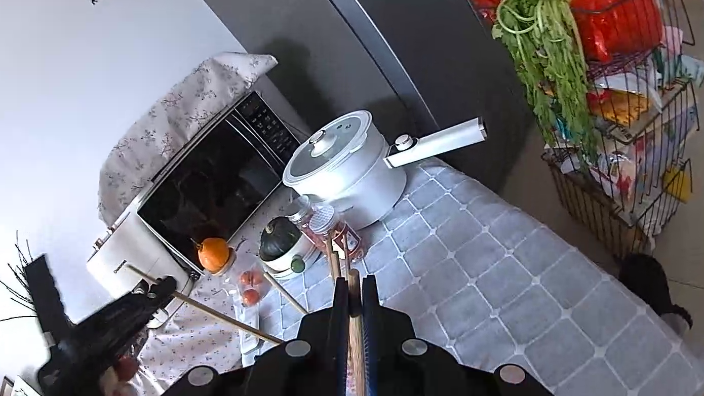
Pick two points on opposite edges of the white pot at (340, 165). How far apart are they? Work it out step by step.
Physical size: about 22.1 cm
Edge pixels: (316, 132), (374, 221)
Apparent size = sqrt((374 - 316)^2 + (221 - 132)^2) = 106 px
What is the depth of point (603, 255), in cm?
54.9
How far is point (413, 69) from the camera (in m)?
0.64
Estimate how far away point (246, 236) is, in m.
0.83
